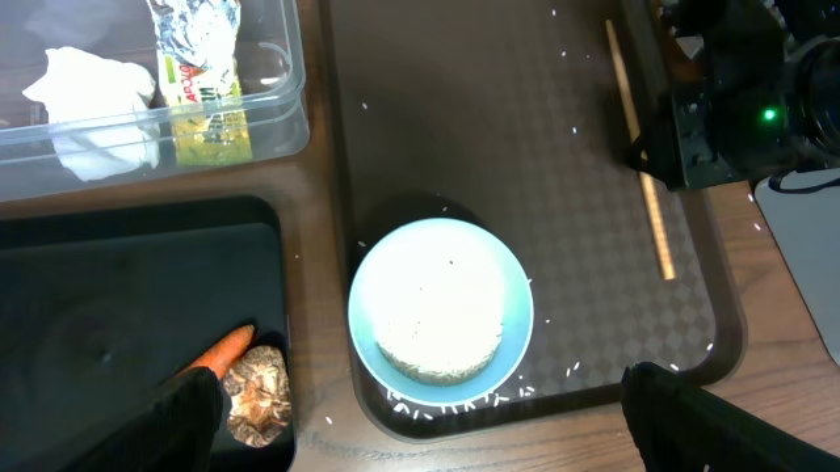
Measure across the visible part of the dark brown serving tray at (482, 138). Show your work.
Real size ≈ 27.4 cm
Edges: (338, 224), (669, 193)
Size in pixels = sqrt((669 - 338)^2 + (224 - 193)^2) = 332 px
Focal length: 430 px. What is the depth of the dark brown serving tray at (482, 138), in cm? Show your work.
Depth = focal length * real size / size in pixels = 430 * 27.4 / 332 = 35.5 cm
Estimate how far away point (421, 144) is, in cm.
34.7
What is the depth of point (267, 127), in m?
0.284
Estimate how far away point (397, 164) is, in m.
0.341
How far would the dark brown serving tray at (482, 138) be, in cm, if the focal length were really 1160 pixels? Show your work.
Depth = focal length * real size / size in pixels = 1160 * 27.4 / 332 = 95.7 cm
